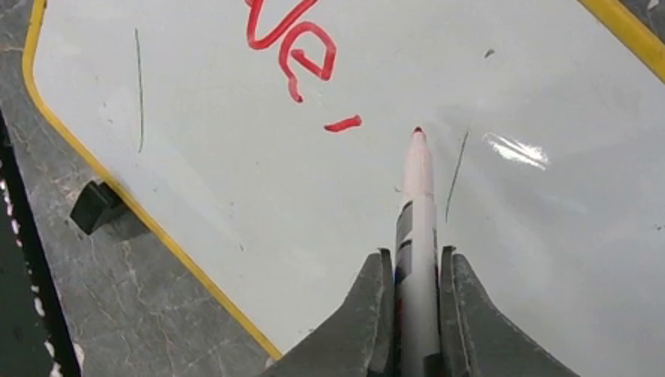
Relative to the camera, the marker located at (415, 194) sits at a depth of 6 in.
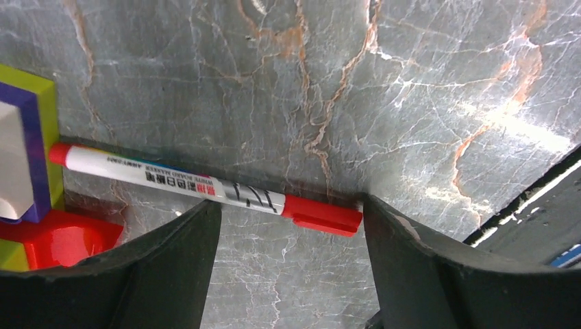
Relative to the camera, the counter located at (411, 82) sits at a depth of 4 in.
